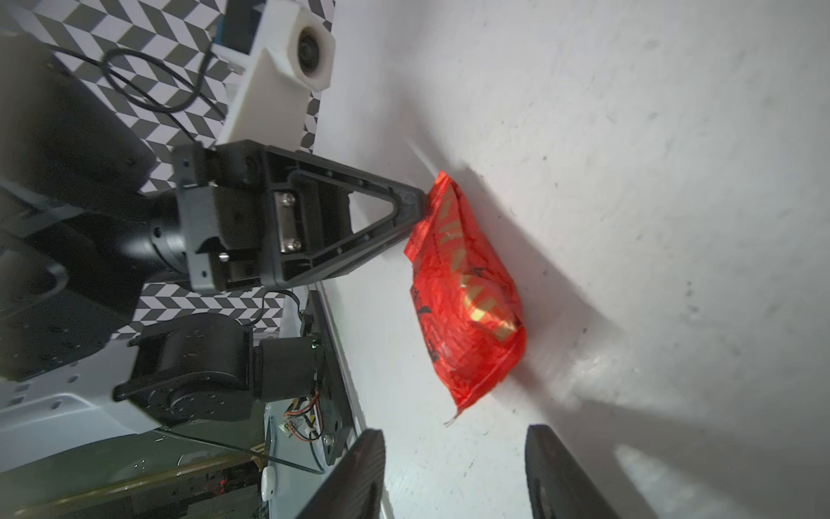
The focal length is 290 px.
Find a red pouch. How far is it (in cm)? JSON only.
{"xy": [465, 296], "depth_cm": 10.9}
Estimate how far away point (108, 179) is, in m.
0.16
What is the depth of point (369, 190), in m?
0.15
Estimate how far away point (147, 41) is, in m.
0.36
